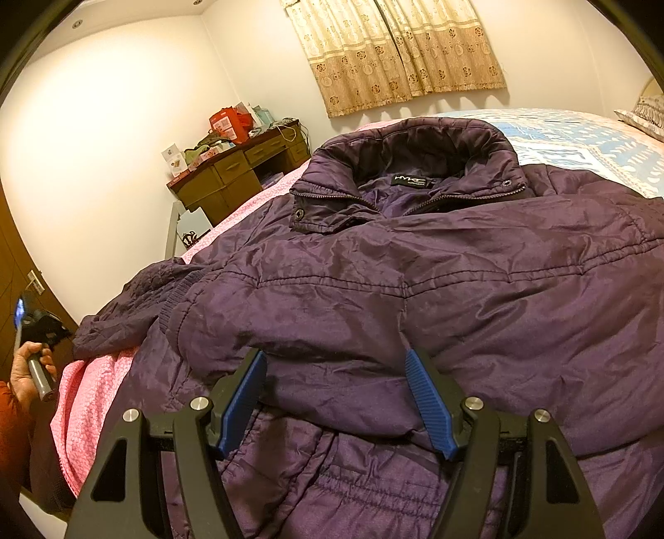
How much greater is the camera distance to the cluttered wooden desk at x=240, y=170 than to the large purple padded jacket at x=415, y=290? A rough figure will do. Answer in a sentence.
Seen from the camera, the cluttered wooden desk at x=240, y=170 lies further off than the large purple padded jacket at x=415, y=290 by about 132 cm.
How much greater is the camera distance to the spot at x=170, y=184 than to the spot at x=520, y=328? A rough figure will do. Answer in a sentence.
Seen from the camera, the spot at x=170, y=184 lies further off than the spot at x=520, y=328 by about 131 cm.
How much greater is the camera distance to the spot at x=393, y=188 than to the spot at x=496, y=239? A rough figure will do. Answer in a sentence.
Seen from the camera, the spot at x=393, y=188 lies further off than the spot at x=496, y=239 by about 15 cm.
Between the spot at x=233, y=396 and the spot at x=364, y=368, what's closest to the camera? Answer in a sentence.
In the comparison between the spot at x=233, y=396 and the spot at x=364, y=368, the closer to the camera is the spot at x=233, y=396.
Tell me the distance from the camera to the spot at x=465, y=371. A rough figure will do. Answer in a sentence.
Relative to the camera, the spot at x=465, y=371 sits at a depth of 9 cm.
Quick check: how far is the cluttered wooden desk at x=240, y=170 from the large purple padded jacket at x=415, y=290? A rough figure will do. Answer in a sentence.
Going straight from the cluttered wooden desk at x=240, y=170 to the large purple padded jacket at x=415, y=290 covers 163 cm.
